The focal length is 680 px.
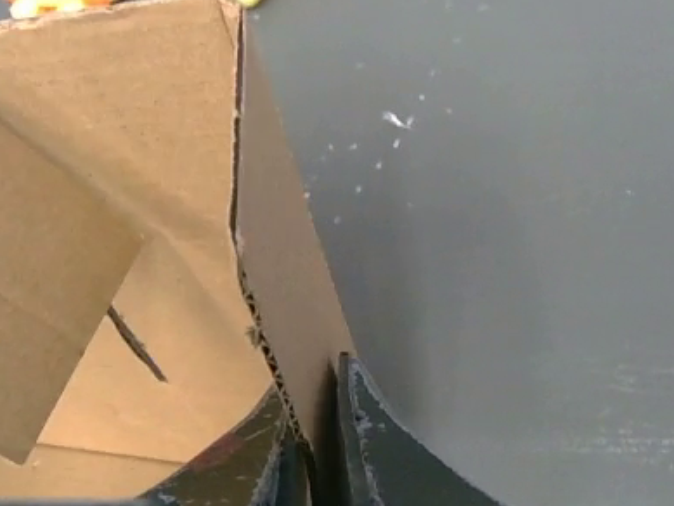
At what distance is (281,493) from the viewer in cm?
7.8

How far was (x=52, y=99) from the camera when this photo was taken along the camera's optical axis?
0.131 meters

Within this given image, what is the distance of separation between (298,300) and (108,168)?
0.052 meters

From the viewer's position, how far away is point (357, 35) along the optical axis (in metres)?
0.302

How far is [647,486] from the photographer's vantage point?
230 millimetres

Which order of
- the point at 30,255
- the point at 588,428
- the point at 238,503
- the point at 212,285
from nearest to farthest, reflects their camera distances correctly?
the point at 238,503
the point at 30,255
the point at 212,285
the point at 588,428

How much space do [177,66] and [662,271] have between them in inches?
7.78

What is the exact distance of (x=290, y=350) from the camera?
11.5cm

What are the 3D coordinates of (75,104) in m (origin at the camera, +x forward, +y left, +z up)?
(0.132, 0.050, 0.028)

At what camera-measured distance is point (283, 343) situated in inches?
4.45

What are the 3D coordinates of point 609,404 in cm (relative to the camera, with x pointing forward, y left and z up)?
(24.0, -9.7, -5.4)

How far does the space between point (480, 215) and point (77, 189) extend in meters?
0.165

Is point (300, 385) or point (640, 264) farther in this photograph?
point (640, 264)

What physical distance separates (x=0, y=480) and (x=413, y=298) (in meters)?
0.185

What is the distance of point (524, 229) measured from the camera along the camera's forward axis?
263mm

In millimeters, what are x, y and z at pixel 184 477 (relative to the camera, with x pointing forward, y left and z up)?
(84, 19, -28)

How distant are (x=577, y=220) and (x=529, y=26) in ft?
0.283

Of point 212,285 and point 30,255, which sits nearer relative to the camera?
point 30,255

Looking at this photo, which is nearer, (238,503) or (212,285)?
(238,503)

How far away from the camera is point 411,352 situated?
26.1 cm

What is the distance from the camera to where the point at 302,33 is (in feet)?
1.015

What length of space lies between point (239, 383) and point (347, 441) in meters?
0.113

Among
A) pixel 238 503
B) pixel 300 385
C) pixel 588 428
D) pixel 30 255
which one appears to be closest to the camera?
pixel 238 503
